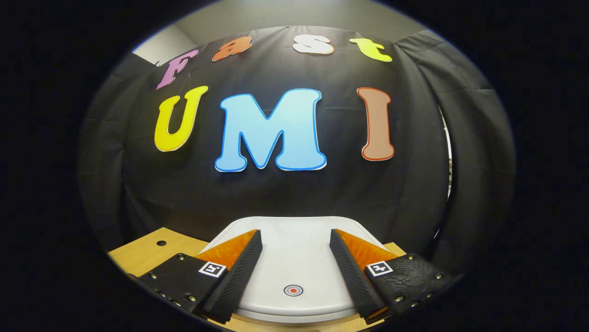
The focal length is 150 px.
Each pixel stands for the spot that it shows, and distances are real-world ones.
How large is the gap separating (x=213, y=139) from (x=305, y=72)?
0.42 meters

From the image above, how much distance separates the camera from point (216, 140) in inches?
16.77

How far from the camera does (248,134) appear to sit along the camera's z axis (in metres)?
0.41

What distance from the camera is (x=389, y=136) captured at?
1.432 ft

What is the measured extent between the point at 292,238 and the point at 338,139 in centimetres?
34.6

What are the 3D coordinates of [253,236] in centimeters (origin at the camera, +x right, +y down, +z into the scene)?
(-4.3, 7.6, 13.2)

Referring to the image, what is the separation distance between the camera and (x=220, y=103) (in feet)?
1.36

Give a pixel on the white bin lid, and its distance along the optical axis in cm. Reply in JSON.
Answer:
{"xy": [294, 258], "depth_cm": 13.8}

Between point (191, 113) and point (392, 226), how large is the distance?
0.96m

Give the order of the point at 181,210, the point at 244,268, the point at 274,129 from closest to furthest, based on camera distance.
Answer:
the point at 244,268
the point at 274,129
the point at 181,210

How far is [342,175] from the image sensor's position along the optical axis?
0.44 metres

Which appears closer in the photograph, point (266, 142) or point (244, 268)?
point (244, 268)

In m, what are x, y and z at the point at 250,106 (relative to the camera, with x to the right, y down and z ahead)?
(-0.144, -0.232, 0.410)

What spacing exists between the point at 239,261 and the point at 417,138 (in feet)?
2.18

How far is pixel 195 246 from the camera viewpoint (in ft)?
1.37

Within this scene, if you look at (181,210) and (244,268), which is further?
(181,210)

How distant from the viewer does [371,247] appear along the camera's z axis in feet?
0.32

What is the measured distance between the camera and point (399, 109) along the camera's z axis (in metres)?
0.42
